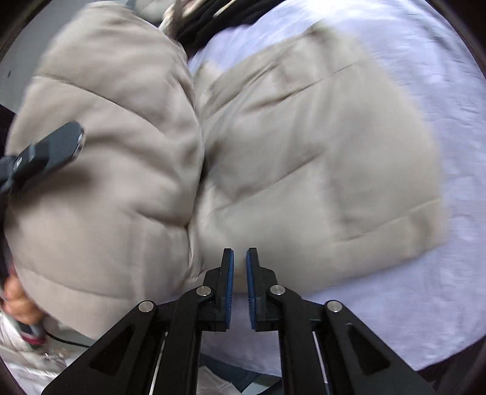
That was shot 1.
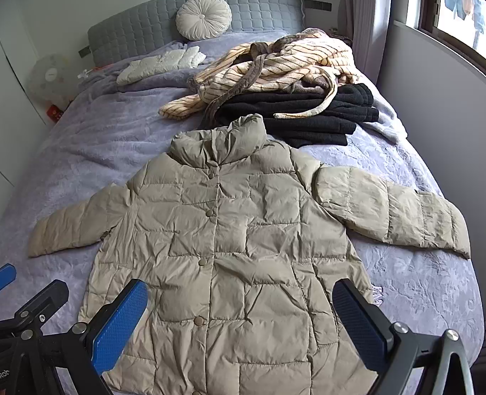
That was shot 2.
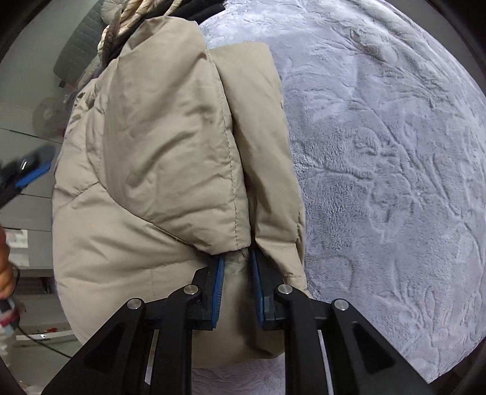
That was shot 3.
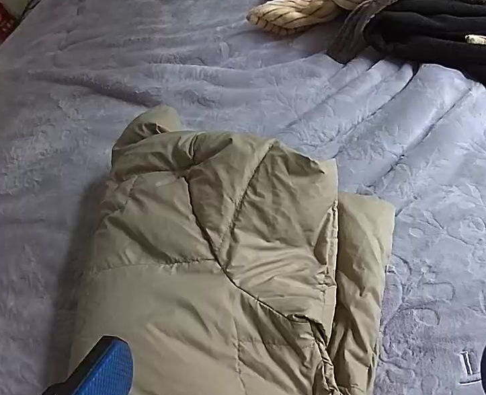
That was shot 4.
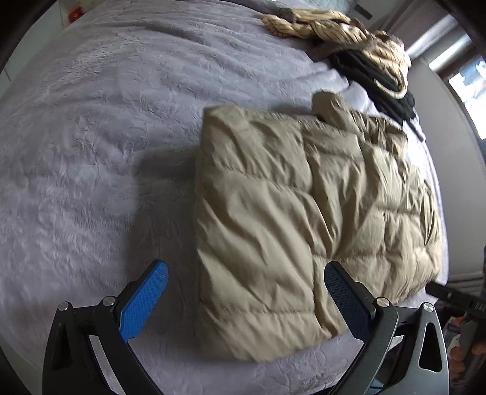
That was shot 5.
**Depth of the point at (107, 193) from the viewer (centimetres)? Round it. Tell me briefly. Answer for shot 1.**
10 cm or so.

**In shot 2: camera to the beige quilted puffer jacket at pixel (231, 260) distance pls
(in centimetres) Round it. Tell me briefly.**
Approximately 35 cm.

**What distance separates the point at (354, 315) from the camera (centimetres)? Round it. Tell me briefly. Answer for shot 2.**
8 cm or so.

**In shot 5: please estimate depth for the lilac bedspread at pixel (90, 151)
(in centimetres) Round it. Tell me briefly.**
Around 19 cm.

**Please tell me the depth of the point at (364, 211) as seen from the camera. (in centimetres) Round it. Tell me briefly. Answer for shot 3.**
Roughly 10 cm.

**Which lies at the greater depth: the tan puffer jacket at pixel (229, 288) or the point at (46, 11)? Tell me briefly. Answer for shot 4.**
That would be the point at (46, 11).

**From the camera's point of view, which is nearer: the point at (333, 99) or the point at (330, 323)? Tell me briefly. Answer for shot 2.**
That would be the point at (330, 323).

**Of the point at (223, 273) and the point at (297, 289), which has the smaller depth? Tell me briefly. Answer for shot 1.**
the point at (223, 273)

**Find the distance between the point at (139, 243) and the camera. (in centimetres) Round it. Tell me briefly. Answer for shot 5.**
18 cm, roughly.

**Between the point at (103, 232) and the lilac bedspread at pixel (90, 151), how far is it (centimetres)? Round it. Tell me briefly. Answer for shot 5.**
About 12 cm.

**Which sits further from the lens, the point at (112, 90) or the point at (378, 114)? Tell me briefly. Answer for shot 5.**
The point at (378, 114) is further.

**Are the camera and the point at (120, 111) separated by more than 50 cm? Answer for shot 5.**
No

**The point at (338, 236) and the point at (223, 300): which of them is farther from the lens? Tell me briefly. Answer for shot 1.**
That would be the point at (338, 236).

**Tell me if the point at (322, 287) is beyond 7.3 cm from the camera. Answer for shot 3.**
Yes

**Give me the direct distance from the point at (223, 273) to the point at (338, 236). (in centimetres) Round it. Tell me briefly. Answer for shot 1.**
About 9 cm, straight-line.

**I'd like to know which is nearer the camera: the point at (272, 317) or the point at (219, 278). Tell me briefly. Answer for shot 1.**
Going with the point at (272, 317).

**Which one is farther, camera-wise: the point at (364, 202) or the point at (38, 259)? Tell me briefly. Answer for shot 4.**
Probably the point at (38, 259).

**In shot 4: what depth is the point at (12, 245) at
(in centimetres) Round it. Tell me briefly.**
It's roughly 56 cm from the lens.

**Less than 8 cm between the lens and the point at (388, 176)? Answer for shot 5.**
No

